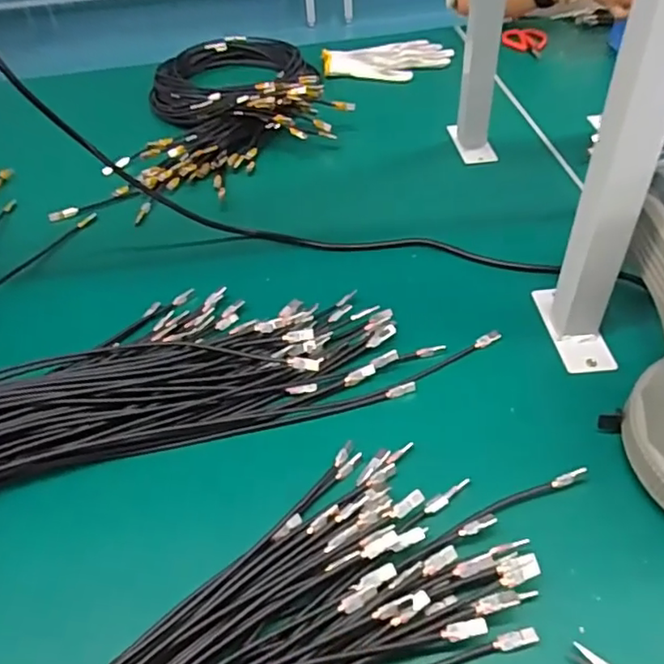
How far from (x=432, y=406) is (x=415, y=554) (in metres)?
0.130

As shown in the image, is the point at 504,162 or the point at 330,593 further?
the point at 504,162

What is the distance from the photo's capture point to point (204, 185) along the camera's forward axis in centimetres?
73.2

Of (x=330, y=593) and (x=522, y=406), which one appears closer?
(x=330, y=593)

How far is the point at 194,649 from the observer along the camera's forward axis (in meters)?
0.330

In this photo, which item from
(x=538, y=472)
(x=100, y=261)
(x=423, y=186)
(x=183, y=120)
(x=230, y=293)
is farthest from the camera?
(x=183, y=120)

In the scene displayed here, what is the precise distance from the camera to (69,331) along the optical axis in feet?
1.794

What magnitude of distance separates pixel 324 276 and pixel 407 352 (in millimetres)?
136

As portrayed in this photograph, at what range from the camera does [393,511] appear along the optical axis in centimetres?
37.4

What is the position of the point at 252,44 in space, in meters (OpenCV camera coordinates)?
(-0.134, -0.483, 0.999)

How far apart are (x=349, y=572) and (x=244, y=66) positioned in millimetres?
828

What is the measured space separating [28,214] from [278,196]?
298mm

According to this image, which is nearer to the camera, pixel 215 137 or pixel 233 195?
pixel 233 195

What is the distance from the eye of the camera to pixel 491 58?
662 millimetres

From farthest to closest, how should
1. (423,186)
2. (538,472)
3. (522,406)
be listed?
1. (423,186)
2. (522,406)
3. (538,472)

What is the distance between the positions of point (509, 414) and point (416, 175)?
367 millimetres

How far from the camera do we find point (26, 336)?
0.543 m

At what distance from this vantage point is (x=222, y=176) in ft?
2.404

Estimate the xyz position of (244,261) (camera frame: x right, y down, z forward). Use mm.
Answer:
(-89, -71, 601)

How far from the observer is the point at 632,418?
40.2 centimetres

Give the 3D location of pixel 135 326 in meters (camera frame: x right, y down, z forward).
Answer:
(-0.180, -0.005, 0.545)

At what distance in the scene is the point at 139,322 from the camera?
54.8cm
